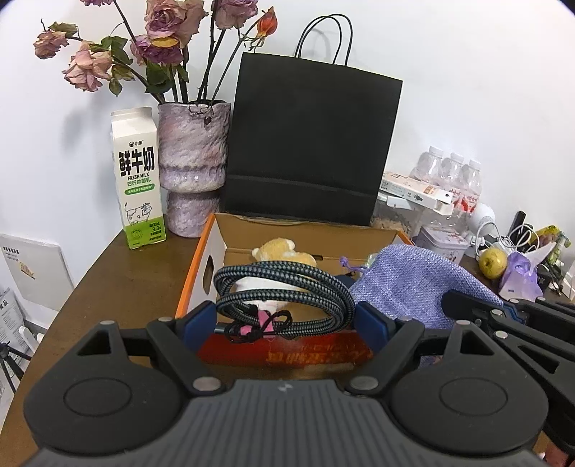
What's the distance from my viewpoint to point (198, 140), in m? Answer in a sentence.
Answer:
Point (198, 140) is at a depth of 0.376 m.
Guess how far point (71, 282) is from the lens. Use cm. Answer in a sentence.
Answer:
In this image, the depth of point (71, 282) is roughly 67.7 cm.
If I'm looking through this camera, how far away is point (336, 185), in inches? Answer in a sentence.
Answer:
From where the picture was taken, point (336, 185) is about 16.9 in away.
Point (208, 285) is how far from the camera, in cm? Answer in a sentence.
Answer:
The depth of point (208, 285) is 32.8 cm.
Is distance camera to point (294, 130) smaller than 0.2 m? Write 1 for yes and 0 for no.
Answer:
0
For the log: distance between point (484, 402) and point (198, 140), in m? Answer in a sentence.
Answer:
A straight line from point (484, 402) to point (198, 140) would be 0.426 m long.
